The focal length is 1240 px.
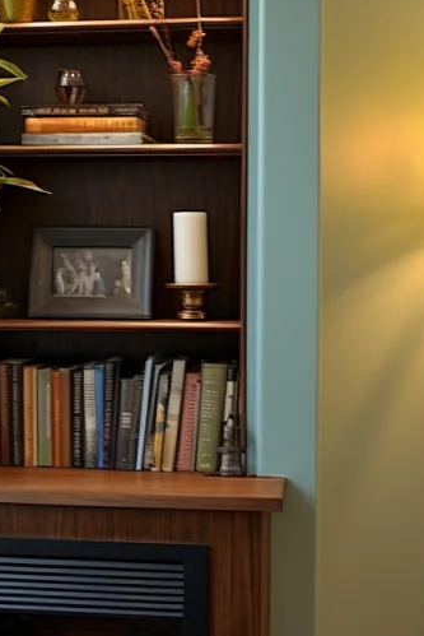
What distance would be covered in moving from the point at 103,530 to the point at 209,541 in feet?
0.75

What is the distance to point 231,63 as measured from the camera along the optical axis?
3064 millimetres

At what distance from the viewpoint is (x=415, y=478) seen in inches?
115

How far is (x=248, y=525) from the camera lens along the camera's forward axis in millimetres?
2613

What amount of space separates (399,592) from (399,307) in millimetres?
662

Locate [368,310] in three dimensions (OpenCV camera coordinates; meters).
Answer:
(0.35, -0.02, 2.84)

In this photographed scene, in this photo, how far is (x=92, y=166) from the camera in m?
3.08

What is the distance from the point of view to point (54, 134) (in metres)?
2.89

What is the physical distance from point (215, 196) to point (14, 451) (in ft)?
2.60

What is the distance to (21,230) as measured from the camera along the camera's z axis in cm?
311

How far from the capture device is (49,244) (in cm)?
304

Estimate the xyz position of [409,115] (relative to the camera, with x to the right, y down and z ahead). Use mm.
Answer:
(448, -460, 2883)

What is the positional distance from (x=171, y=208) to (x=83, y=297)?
32cm

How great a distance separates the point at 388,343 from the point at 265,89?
0.64 meters

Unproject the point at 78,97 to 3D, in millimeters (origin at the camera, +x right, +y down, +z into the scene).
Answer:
(-316, -519, 2942)

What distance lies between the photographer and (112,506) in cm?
262

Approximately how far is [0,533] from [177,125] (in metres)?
1.02

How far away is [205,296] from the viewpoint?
3083 millimetres

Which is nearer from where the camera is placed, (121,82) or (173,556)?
(173,556)
